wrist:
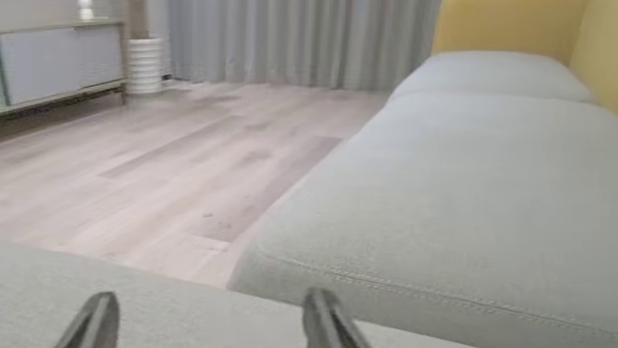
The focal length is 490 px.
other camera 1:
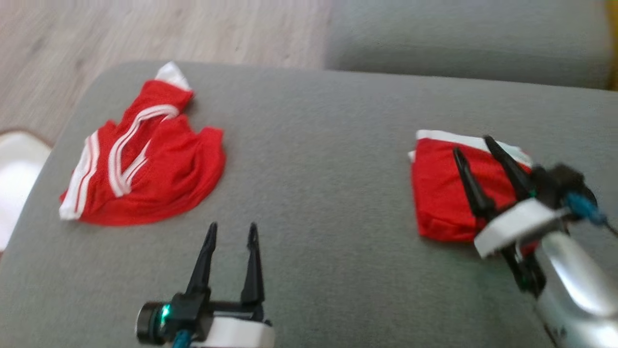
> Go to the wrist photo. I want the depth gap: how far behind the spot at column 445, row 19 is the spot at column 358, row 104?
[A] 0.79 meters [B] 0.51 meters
B
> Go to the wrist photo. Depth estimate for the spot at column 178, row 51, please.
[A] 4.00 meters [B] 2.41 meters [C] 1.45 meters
A
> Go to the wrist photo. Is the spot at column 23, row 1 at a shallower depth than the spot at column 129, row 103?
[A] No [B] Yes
B
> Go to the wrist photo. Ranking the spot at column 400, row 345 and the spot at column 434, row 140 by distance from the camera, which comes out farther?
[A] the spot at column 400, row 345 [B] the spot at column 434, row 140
B
